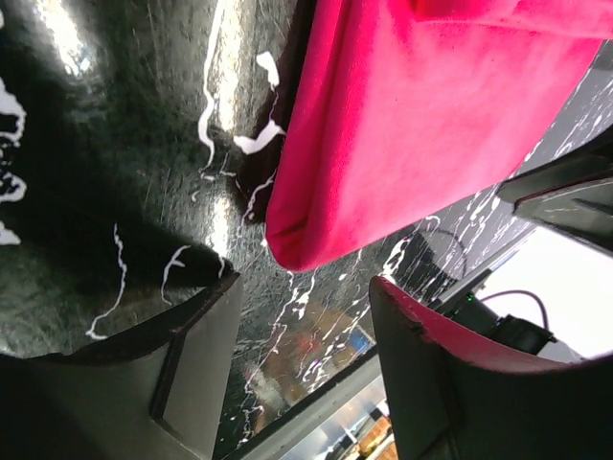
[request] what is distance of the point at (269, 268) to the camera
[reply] Looking through the camera, the point at (269, 268) is about 6.5 inches away.
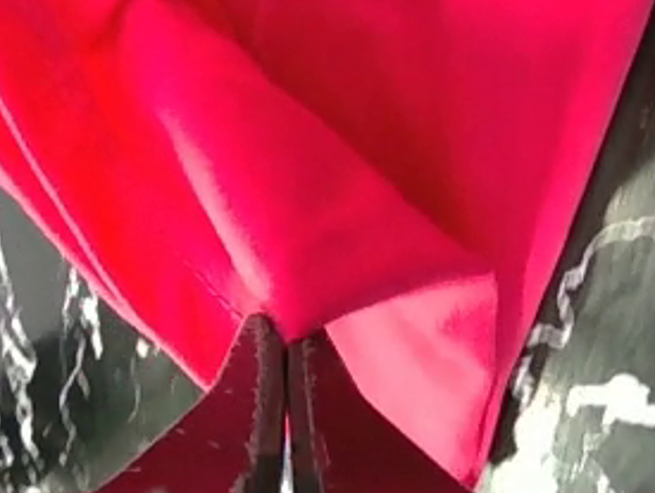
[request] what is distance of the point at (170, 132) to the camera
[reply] Looking through the camera, the point at (170, 132) is about 6.8 inches away.
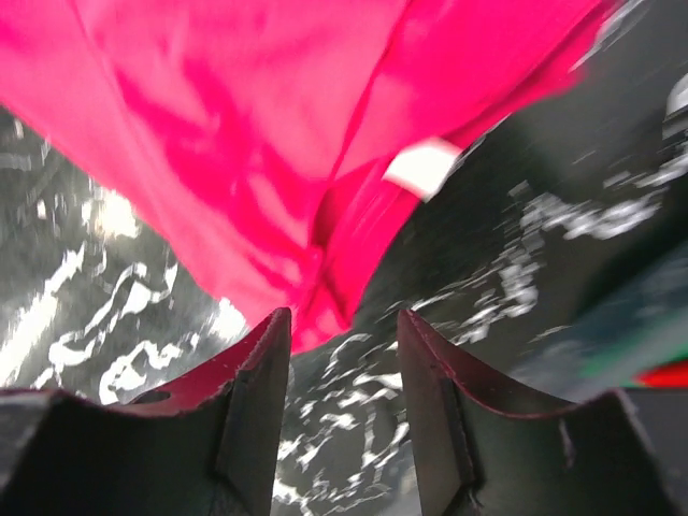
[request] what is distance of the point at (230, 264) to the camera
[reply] Looking through the camera, the point at (230, 264) is about 9.6 inches away.
